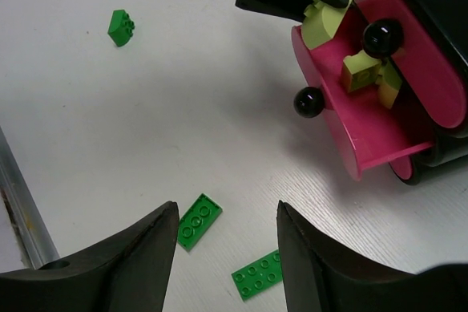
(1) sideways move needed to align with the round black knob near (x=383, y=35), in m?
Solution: Right by 0.117 metres
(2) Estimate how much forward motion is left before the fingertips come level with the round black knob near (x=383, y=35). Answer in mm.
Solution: Approx. 158 millimetres
